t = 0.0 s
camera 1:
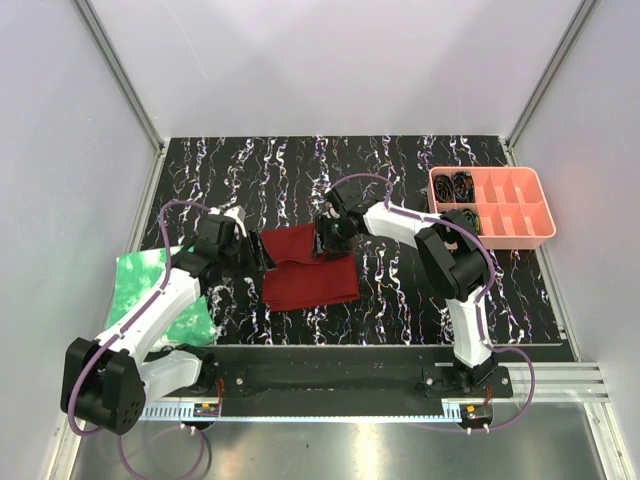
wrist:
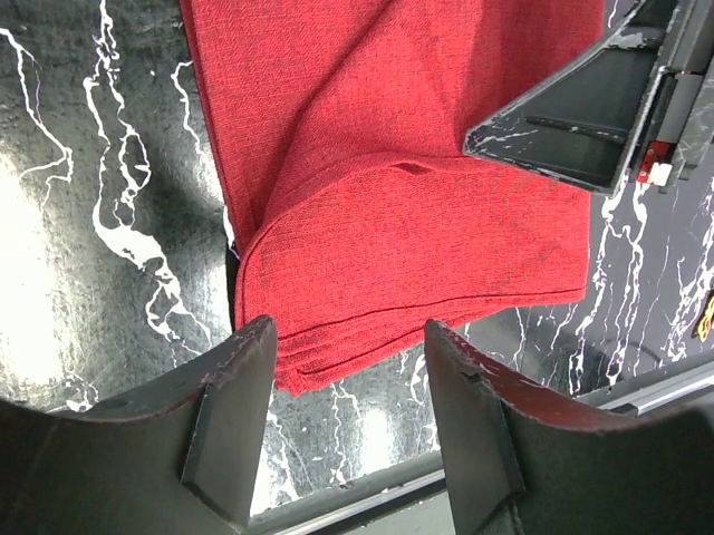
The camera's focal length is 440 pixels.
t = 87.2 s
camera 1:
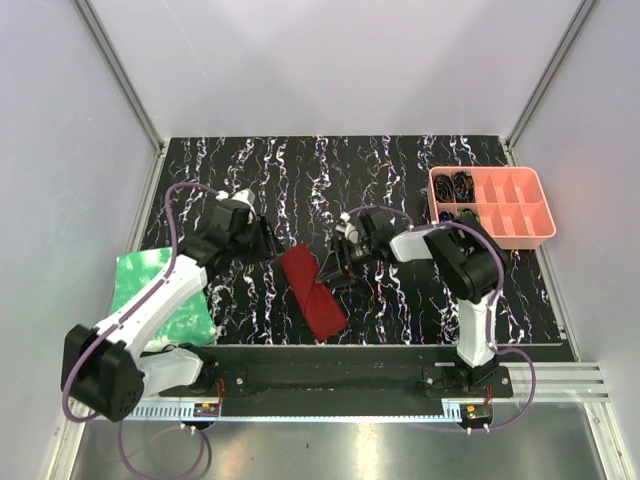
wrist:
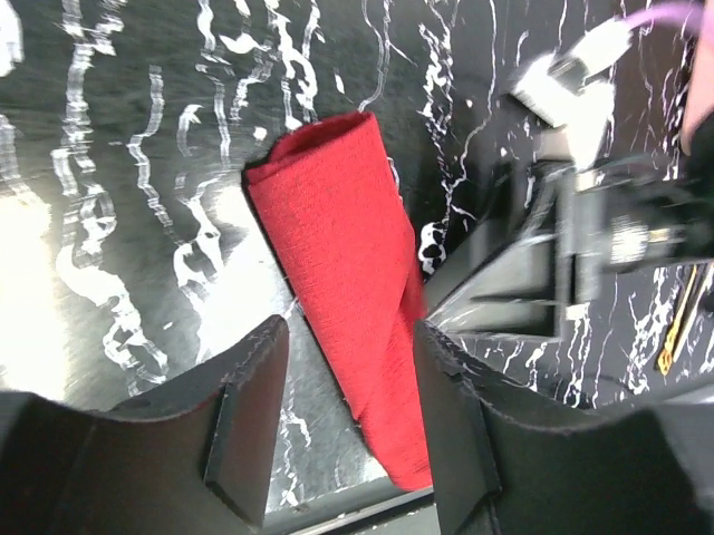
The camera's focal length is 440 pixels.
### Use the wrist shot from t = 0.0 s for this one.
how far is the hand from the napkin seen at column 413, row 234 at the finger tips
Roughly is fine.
~12 centimetres

